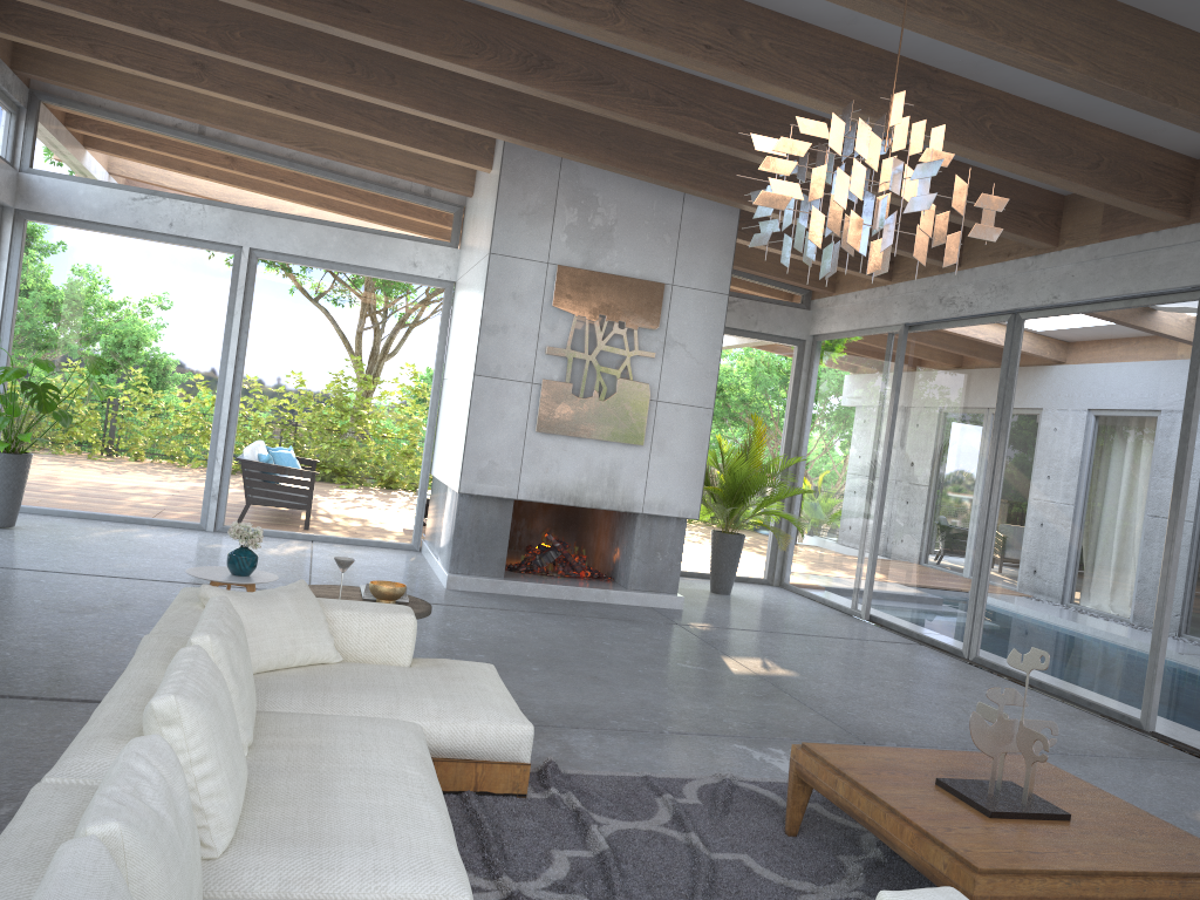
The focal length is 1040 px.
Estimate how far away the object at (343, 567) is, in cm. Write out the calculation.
Endpoints: (335, 556), (341, 599)
Physical size ≈ 19.7 cm
Size in the image = sqrt((341 - 335)^2 + (599 - 556)^2) = 43 px
Depth = focal length * physical size / size in the image = 1040 * 19.7 / 43 = 476.5 cm
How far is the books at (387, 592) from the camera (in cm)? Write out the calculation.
Endpoints: (362, 590), (407, 593)
Physical size ≈ 22.1 cm
Size in the image = sqrt((407 - 362)^2 + (593 - 590)^2) = 45 px
Depth = focal length * physical size / size in the image = 1040 * 22.1 / 45 = 510.8 cm
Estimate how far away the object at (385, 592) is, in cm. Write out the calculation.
Endpoints: (369, 590), (406, 592)
Physical size ≈ 17.8 cm
Size in the image = sqrt((406 - 369)^2 + (592 - 590)^2) = 37 px
Depth = focal length * physical size / size in the image = 1040 * 17.8 / 37 = 500.3 cm
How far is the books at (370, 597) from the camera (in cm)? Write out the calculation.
Endpoints: (360, 591), (408, 596)
Physical size ≈ 24.1 cm
Size in the image = sqrt((408 - 360)^2 + (596 - 591)^2) = 48 px
Depth = focal length * physical size / size in the image = 1040 * 24.1 / 48 = 522.2 cm
